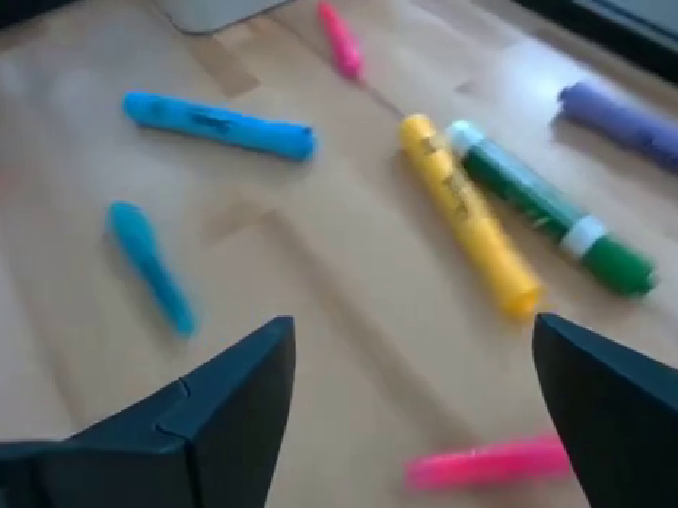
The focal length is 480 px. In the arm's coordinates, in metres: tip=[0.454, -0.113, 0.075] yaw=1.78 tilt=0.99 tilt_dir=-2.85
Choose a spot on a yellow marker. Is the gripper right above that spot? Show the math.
Yellow marker: pixel (468, 219)
Where the gripper would land: (433, 440)
Gap right in the picture ≈ 0.021 m
Gap up in the picture ≈ 0.091 m
Picture right, in the arm's axes = (cos(yaw), sin(yaw)) = (cos(1.78), sin(1.78)) = (-0.208, 0.978)
Picture up, in the arm's axes = (-sin(yaw), cos(yaw)) = (-0.978, -0.208)
Move = gap right × picture right + gap up × picture up = 0.021 × (-0.208, 0.978) + 0.091 × (-0.978, -0.208) = (-0.093, 0.002) m
Target = tip + move = (0.454, -0.113) + (-0.093, 0.002) = (0.361, -0.111) m
Length of the move = √((-0.093)² + 0.002²) = 0.093 m
Lined up (within 0.02 m)? 0.093 ≥ 0.02, so no
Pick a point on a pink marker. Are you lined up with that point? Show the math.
Pink marker: pixel (487, 463)
Where the gripper would land: (433, 440)
Gap right in the picture ≈ 0.017 m
Gap up in the picture ≈ -0.010 m
Picture right, in the arm's axes = (cos(yaw), sin(yaw)) = (cos(1.78), sin(1.78)) = (-0.208, 0.978)
Picture up, in the arm's axes = (-sin(yaw), cos(yaw)) = (-0.978, -0.208)
Move = gap right × picture right + gap up × picture up = 0.017 × (-0.208, 0.978) + (-0.010) × (-0.978, -0.208) = (0.006, 0.019) m
Target = tip + move = (0.454, -0.113) + (0.006, 0.019) = (0.460, -0.094) m
Length of the move = √(0.006² + 0.019²) = 0.01992 m
Lined up (within 0.02 m)? 0.01992 < 0.02, so yes
